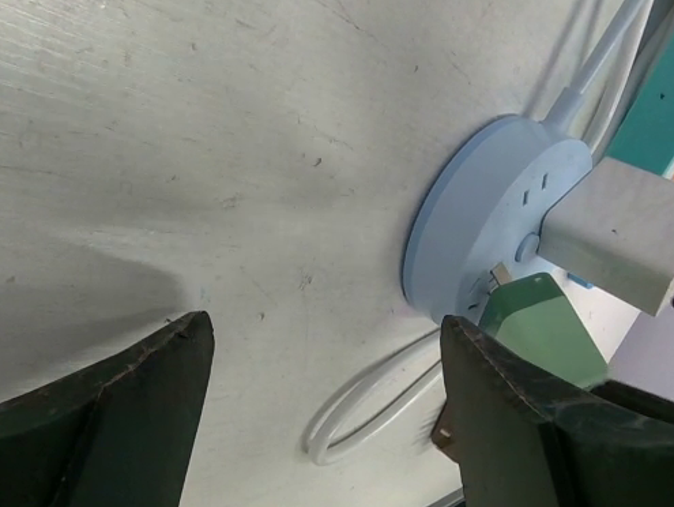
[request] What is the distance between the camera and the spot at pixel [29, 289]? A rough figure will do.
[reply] about 12 cm
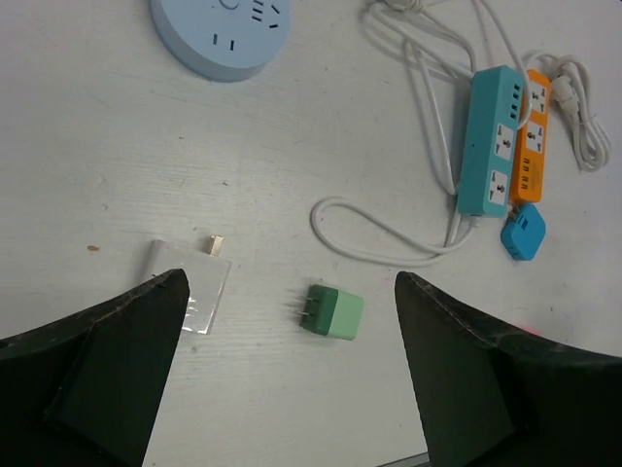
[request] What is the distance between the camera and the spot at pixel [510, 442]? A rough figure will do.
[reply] about 7 cm
